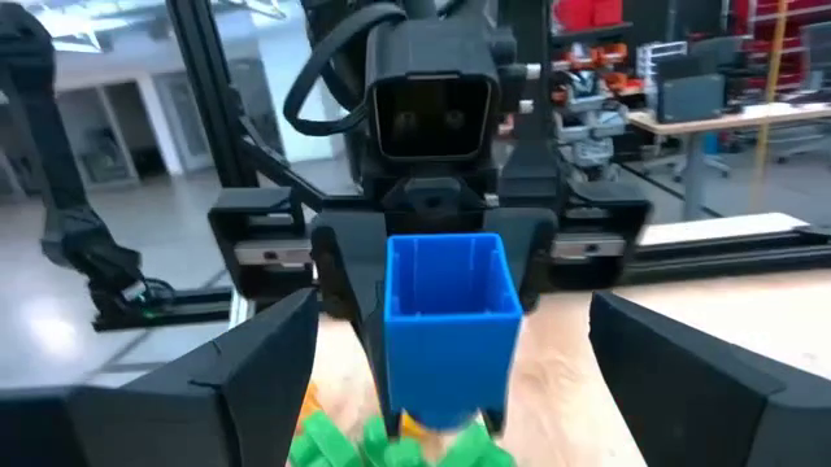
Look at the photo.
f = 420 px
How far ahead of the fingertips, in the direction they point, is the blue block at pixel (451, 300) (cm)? About 1.6 cm
